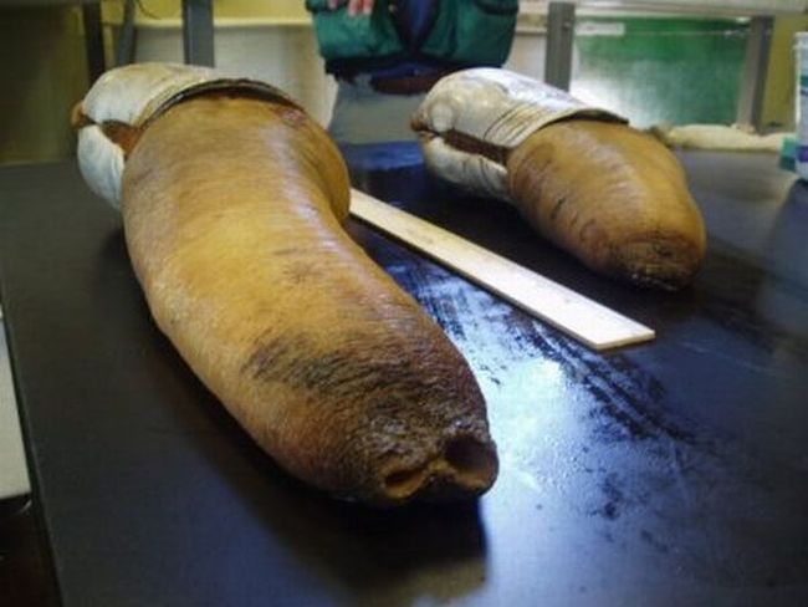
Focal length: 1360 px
- estimated 3D distance, the large geoduck clam at (279, 287) to the wooden ruler at (505, 279) (cm): 23.9
- the large geoduck clam at (279, 287) - width (cm): 10.7
- the white clam shell at (139, 108) vs the large geoduck clam at (279, 287) closest: large geoduck clam
